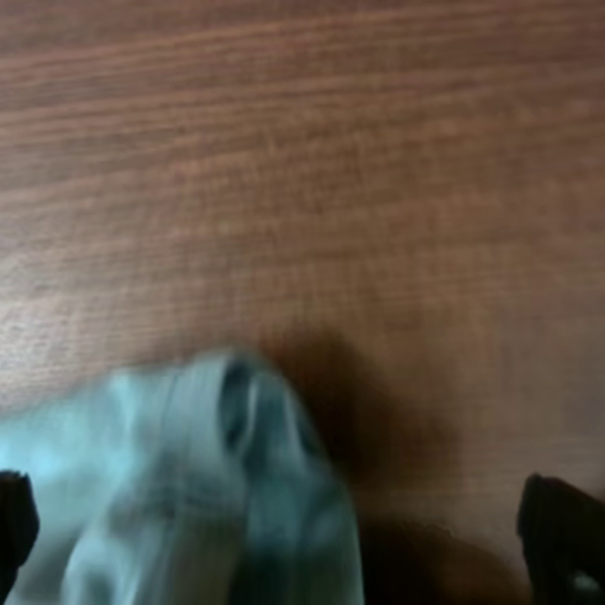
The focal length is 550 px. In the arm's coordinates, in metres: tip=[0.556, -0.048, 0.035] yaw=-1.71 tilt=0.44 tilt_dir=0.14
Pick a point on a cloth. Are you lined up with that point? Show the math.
Cloth: pixel (246, 488)
Where the gripper would land: (294, 451)
Offset right in the image ≈ -0.012 m
Offset up in the image ≈ -0.010 m
Image right, in the arm's axes = (cos(yaw), sin(yaw)) = (cos(-1.71), sin(-1.71)) = (-0.139, -0.990)
Image up, in the arm's axes = (-sin(yaw), cos(yaw)) = (0.990, -0.139)
Move = offset right * image right + offset up * image up = -0.012 * (-0.139, -0.990) + (-0.010) * (0.990, -0.139) = (-0.008, 0.013) m
New position = tip + move = (0.556, -0.048) + (-0.008, 0.013) = (0.548, -0.035) m
Length of the move = sqrt((-0.008)^2 + 0.013^2) = 0.015 m
Lined up (within 0.02 m)? 0.015 < 0.02, so yes
